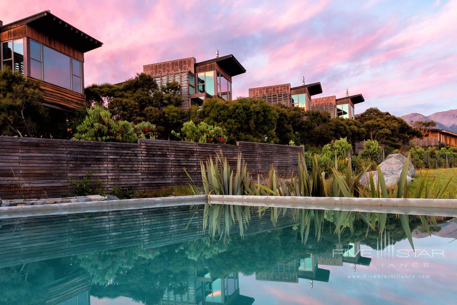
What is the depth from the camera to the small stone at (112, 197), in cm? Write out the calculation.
Edge pixels: (105, 195), (119, 199)
True size across the line of sight ≈ 39.5 cm
Apparent size = √((119 - 105)² + (199 - 195)²) = 15 px
Focal length ≈ 310 px
Depth = focal length × true size / apparent size = 310 × 39.5 / 15 = 816.3 cm
